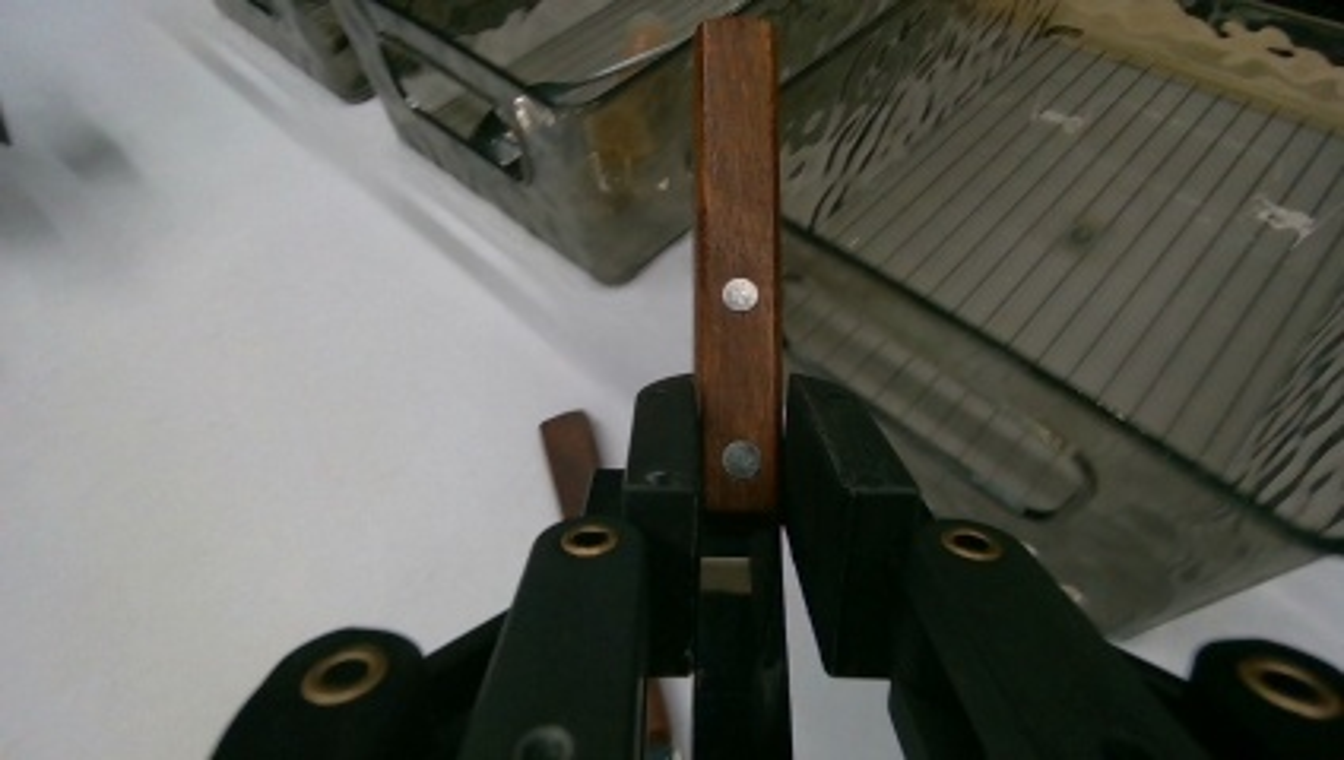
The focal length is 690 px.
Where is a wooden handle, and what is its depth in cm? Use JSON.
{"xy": [740, 375], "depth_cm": 9.4}
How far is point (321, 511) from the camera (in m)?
0.215
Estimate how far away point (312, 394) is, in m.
0.240
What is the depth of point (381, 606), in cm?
19.6
